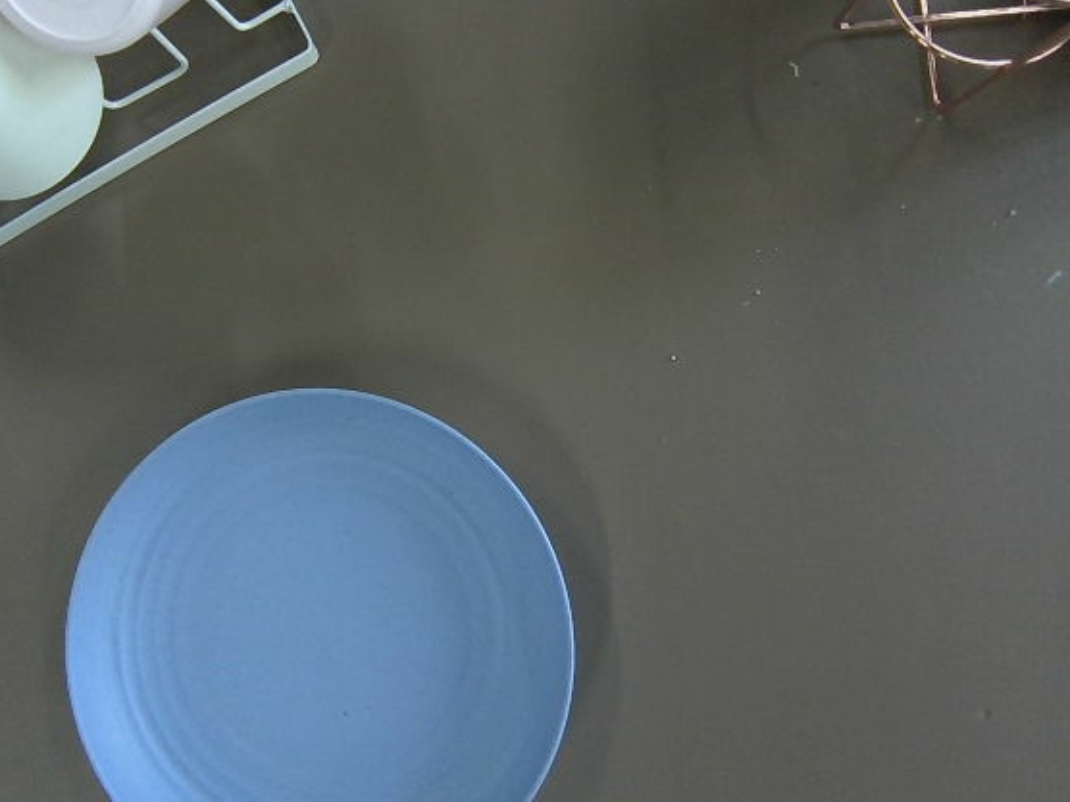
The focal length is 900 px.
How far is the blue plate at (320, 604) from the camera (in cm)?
40.1
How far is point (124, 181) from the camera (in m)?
0.439
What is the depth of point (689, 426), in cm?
41.2
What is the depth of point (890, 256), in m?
0.411
